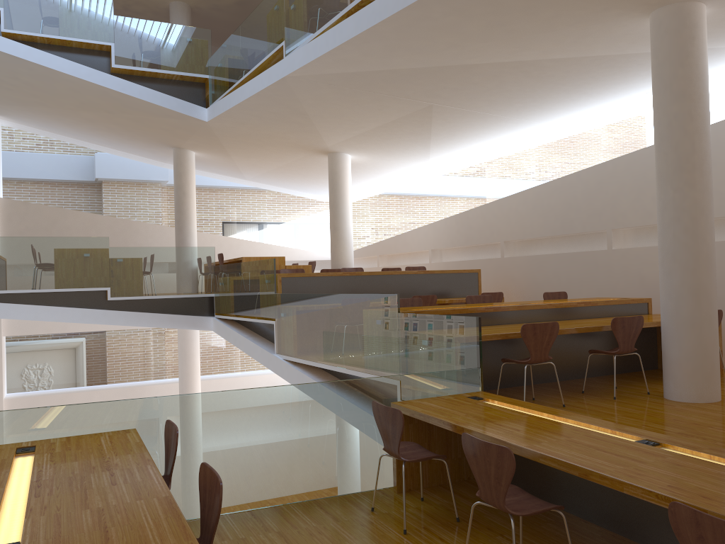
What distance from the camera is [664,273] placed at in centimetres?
525

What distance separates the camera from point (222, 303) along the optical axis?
32.4ft

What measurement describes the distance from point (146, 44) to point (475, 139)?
213 inches

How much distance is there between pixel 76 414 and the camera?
364 cm

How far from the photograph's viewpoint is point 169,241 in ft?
46.8

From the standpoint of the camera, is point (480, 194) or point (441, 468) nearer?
point (441, 468)

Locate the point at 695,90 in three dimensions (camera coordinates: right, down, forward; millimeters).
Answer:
(2705, -1475, 5098)

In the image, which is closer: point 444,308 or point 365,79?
point 444,308

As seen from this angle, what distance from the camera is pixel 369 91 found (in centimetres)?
792

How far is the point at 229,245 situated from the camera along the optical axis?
14.9 metres

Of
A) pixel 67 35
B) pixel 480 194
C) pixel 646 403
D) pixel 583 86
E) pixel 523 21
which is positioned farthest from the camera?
pixel 480 194

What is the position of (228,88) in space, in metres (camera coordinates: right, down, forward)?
(-2.02, -2.77, 9.47)

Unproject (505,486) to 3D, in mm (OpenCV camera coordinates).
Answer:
(629, 947, 2768)

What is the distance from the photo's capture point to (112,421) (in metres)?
3.71

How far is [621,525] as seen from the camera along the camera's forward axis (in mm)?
3431

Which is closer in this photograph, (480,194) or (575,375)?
(575,375)

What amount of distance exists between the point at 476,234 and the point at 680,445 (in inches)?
312

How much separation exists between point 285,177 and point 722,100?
9357 millimetres

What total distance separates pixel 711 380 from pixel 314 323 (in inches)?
154

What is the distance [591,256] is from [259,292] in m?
4.50

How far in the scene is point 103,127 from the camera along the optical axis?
39.6 feet

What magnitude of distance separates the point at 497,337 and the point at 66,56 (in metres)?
8.20

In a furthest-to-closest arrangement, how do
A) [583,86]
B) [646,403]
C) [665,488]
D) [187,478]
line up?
1. [583,86]
2. [646,403]
3. [187,478]
4. [665,488]
